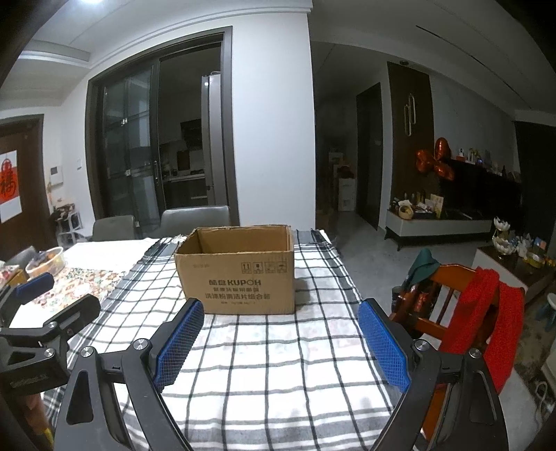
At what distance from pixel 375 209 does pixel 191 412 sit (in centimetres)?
310.3

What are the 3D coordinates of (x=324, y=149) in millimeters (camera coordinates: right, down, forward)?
(782, -1616, 3578)

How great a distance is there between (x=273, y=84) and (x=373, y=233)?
221.2cm

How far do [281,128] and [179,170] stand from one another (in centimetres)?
302.2

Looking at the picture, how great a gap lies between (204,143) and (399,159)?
212.3 centimetres

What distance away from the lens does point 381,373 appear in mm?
272

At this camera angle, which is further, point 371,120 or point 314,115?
point 371,120

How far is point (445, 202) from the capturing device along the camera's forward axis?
2.151 meters

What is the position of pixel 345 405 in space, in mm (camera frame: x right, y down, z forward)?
(93, 241, 231)

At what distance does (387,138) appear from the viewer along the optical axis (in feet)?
7.211

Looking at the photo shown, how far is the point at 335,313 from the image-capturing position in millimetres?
423

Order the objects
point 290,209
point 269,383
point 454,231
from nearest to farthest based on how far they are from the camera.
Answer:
point 269,383, point 290,209, point 454,231

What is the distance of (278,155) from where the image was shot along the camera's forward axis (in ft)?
4.786

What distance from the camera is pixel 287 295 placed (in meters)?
0.407

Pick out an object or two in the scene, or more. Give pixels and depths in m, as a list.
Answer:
- checked cloth [264, 354]: 0.335 m
- open cardboard box [236, 278]: 0.388 m

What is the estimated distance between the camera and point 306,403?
241 mm

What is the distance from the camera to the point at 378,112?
7.594ft
